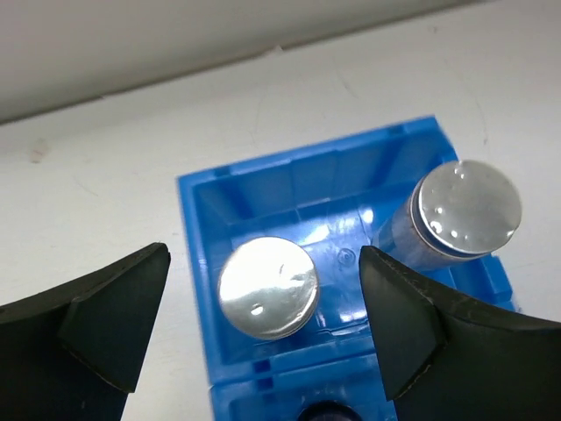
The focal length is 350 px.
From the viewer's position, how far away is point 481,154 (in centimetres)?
36.3

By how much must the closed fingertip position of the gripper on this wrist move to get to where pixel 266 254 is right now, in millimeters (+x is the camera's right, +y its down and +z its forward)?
(1, 7, 49)

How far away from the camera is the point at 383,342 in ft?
0.38

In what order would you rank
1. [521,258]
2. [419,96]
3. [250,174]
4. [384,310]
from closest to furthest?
1. [384,310]
2. [250,174]
3. [521,258]
4. [419,96]

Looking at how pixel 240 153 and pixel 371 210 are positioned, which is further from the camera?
pixel 240 153

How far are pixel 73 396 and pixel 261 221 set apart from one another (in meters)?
0.28

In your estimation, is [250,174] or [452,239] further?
[250,174]

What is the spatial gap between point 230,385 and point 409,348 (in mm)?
160

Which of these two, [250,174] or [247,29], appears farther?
[247,29]

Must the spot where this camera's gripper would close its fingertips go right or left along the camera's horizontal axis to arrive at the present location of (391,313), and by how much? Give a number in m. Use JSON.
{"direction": "right", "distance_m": 0.042}

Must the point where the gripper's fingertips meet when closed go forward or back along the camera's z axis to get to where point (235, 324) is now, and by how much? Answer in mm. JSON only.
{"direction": "forward", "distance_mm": 40}

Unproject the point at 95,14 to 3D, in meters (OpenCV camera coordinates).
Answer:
(-0.180, -0.201, 0.344)

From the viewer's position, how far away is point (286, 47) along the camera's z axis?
1.423 ft

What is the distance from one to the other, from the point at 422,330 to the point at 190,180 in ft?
0.70

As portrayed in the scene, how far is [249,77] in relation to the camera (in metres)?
0.42

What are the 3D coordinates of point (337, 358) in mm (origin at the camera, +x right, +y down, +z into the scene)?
(41, 92, 218)

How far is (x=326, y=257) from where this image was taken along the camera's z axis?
0.35 metres

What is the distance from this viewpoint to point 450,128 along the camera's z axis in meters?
0.38

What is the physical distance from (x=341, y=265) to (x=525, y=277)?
174 millimetres

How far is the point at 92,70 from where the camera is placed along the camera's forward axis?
410 mm

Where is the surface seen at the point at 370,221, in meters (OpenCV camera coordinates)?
(0.099, 0.008, 0.353)

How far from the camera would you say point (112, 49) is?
1.272 ft

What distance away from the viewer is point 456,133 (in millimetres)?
372

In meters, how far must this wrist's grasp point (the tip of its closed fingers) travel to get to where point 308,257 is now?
0.05

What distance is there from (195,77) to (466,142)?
0.32 m

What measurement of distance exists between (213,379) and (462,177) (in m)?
0.20

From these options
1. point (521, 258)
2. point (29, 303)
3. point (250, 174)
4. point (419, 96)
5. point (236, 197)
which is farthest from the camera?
point (419, 96)
